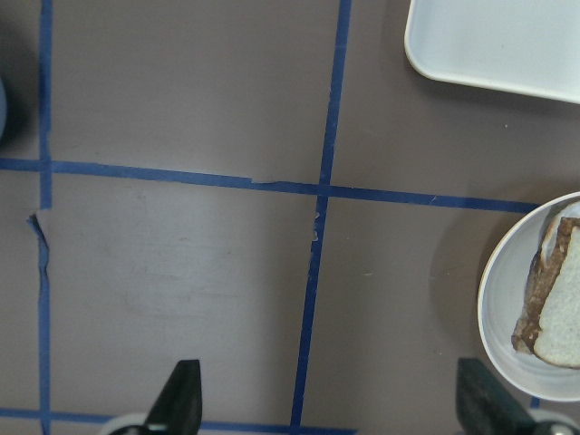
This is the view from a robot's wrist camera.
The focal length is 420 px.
If I wanted my jaws lined up with the bread seen at (546, 333), how far would I slide sideways in inches? Roughly is fine. Format: JSON Use signs: + is right. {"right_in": 9}
how far do the fingers have to go forward to get to the bread seen at (546, 333)
Use inches. Roughly is fine. Format: JSON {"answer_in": 8}
